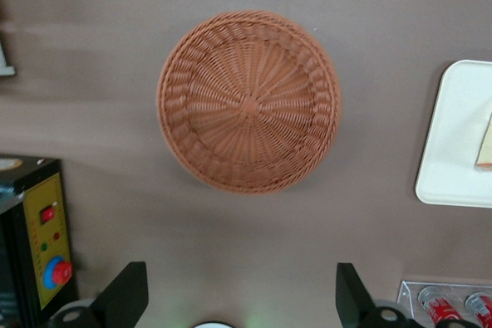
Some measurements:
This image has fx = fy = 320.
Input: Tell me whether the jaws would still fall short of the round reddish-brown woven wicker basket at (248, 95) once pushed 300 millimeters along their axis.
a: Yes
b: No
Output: a
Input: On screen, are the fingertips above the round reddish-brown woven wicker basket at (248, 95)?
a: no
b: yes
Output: a
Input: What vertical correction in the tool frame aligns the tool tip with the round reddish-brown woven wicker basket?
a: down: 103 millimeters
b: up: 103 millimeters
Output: b
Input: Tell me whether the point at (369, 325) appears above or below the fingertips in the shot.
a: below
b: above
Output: a
